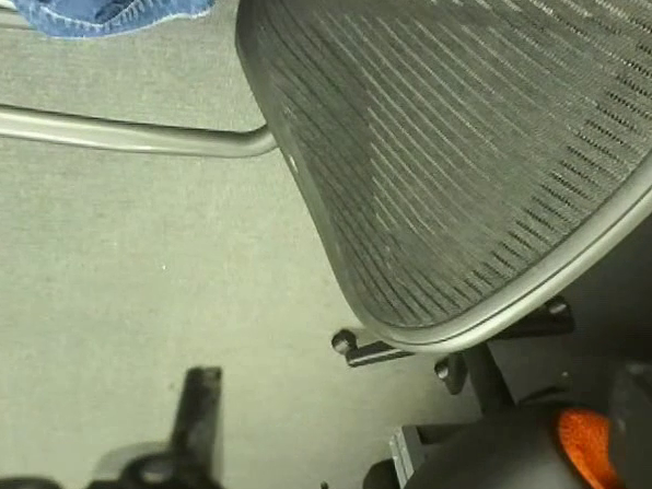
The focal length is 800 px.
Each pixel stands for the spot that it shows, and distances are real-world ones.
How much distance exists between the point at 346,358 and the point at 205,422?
1.910 meters

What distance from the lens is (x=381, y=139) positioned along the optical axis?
575 millimetres

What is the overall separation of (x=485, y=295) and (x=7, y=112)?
0.432 metres

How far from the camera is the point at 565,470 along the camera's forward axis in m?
1.393

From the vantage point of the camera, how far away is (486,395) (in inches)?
72.86

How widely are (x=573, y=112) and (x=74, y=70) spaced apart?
3.653 feet

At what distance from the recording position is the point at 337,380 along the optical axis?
219.3 cm

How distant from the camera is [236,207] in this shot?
5.540 ft

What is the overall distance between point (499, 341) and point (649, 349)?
0.421 m

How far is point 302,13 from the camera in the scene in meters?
0.629

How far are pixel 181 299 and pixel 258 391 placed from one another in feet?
1.443

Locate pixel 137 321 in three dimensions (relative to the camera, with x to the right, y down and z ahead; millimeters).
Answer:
(-453, 184, 1887)

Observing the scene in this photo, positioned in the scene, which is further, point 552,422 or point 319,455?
point 319,455

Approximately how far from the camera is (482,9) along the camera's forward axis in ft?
1.681

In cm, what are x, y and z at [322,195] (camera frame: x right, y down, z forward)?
(-0.4, -3.8, 62.3)

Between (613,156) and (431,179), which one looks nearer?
(613,156)

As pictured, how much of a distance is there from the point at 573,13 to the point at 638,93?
2.42 inches

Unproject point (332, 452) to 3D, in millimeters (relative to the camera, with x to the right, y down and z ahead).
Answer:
(17, 649, 2473)

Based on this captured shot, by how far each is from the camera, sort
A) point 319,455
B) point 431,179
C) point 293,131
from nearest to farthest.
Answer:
point 431,179
point 293,131
point 319,455

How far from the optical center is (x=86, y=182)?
1.580 meters

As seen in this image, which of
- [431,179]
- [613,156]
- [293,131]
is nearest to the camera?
[613,156]

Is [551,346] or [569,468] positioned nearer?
[569,468]

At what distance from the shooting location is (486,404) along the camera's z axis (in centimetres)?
184.2
